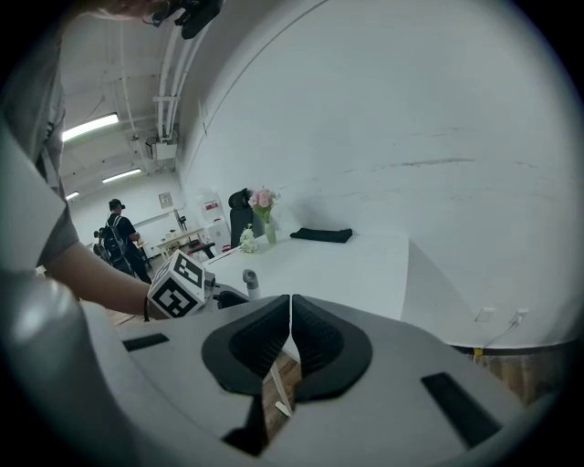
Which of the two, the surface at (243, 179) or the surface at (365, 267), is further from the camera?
The farther one is the surface at (243, 179).
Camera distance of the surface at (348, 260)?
Approximately 20in.
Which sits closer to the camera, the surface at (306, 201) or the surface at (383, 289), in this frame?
The surface at (383, 289) is nearer the lens.
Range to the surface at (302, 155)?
About 29in from the camera.
